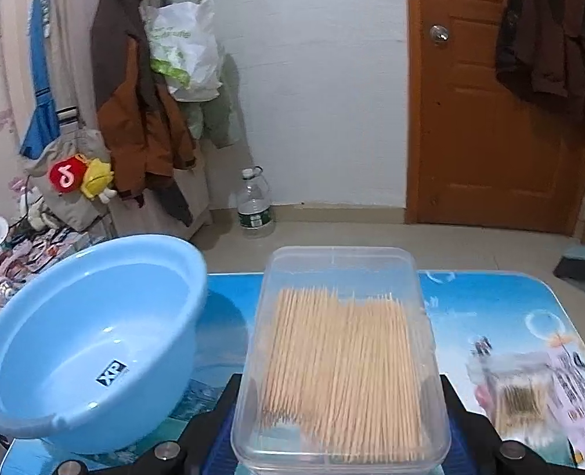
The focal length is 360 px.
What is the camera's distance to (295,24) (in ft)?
4.378

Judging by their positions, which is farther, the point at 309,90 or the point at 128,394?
the point at 309,90

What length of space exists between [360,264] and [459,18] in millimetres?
1485

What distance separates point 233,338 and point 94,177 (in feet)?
2.716

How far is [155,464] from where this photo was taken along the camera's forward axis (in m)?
0.068

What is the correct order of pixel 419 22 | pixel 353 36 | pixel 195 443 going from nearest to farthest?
pixel 195 443 → pixel 419 22 → pixel 353 36

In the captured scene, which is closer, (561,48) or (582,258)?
(561,48)

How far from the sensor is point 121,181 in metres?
1.067

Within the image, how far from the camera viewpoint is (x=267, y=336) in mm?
130

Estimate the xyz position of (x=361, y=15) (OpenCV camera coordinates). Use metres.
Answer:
(0.249, -0.939, 1.250)

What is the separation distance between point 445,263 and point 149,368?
1.361m

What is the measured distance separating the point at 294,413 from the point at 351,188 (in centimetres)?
162.2

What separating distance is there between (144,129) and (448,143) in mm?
1217

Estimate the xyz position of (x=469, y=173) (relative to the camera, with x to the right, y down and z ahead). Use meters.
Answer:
(0.792, -0.313, 1.456)

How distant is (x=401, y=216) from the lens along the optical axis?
1660mm

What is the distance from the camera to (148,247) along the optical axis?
0.367 metres

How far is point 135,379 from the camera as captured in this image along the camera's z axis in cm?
19.0

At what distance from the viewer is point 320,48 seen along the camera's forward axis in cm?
136.9

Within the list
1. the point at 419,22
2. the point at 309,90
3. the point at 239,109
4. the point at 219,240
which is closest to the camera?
the point at 419,22

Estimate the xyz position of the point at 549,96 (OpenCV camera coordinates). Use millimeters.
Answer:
(990, -616, 1065)

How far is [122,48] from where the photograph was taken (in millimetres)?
863

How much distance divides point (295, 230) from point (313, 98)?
0.633 metres

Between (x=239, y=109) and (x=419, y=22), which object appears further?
(x=239, y=109)
